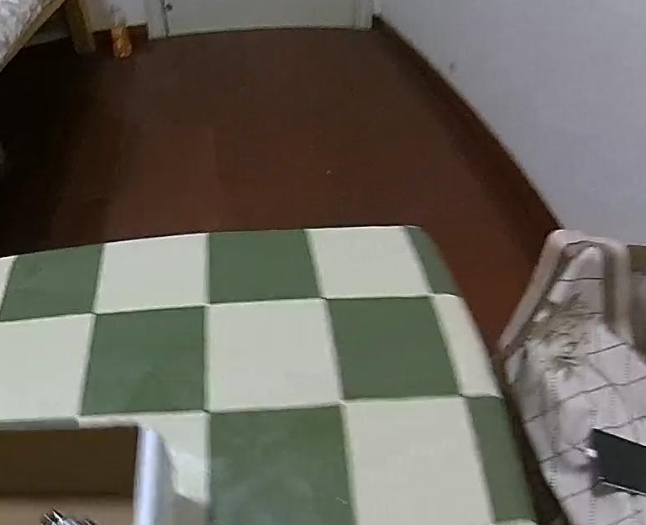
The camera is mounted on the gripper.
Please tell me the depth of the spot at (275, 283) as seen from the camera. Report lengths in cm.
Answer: 35 centimeters
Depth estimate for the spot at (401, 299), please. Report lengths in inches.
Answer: 14 inches
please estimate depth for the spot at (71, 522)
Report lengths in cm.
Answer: 21 centimeters
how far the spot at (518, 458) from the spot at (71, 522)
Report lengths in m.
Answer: 0.25 meters
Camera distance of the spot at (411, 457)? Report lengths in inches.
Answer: 10 inches
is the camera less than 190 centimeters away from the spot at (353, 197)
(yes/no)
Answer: yes
